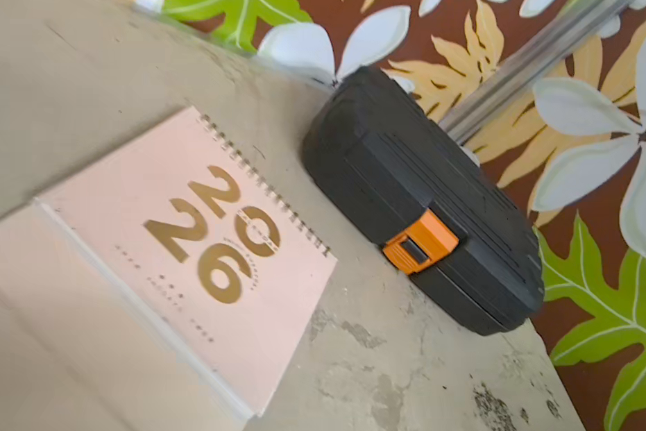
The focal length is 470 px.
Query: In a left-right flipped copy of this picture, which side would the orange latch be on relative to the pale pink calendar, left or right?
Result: left
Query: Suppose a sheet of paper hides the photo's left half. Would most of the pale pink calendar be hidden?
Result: yes
